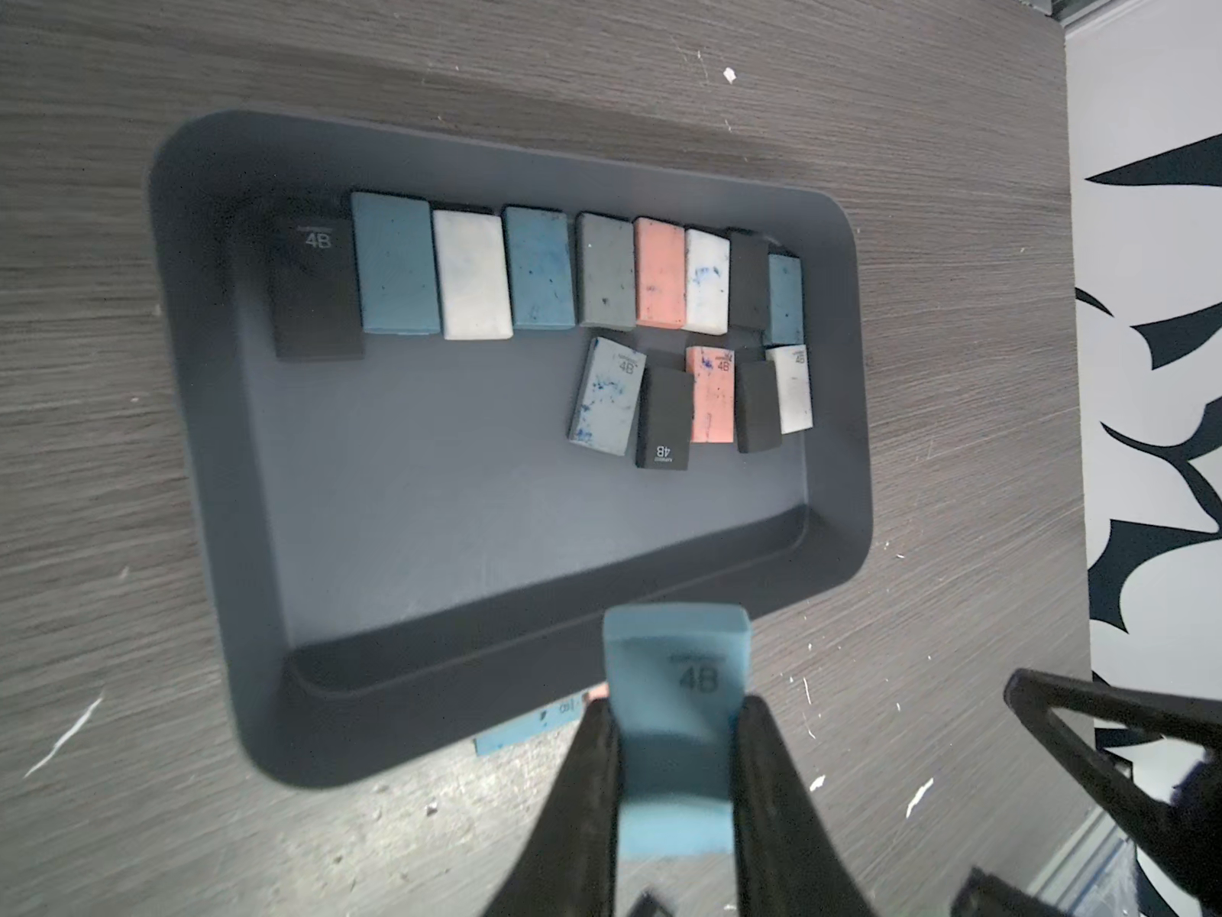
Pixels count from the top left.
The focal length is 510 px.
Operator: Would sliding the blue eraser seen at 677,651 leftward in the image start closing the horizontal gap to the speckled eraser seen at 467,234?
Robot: yes
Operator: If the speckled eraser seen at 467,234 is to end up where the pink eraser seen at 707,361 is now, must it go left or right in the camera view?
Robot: right
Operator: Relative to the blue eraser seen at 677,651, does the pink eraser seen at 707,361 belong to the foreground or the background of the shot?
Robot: the background
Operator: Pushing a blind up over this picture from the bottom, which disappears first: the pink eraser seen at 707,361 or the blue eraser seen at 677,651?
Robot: the blue eraser
